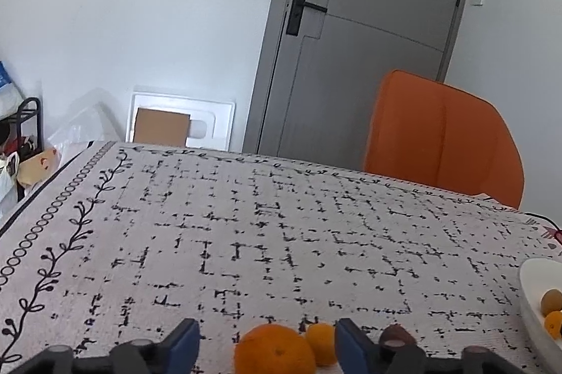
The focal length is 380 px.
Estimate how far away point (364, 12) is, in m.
1.426
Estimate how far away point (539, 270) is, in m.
0.311
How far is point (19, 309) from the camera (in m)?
0.192
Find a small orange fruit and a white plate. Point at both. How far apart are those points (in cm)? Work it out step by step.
Small orange fruit: pixel (274, 361), depth ≈ 17.3 cm
White plate: pixel (540, 274), depth ≈ 31.1 cm
Offset in the image plane ≈ 27.6 cm
Depth offset = 31.1 − 17.3 = 13.8 cm
Total distance = √(offset in the image plane² + depth offset²) = √(27.6² + 13.8²) = 30.9 cm
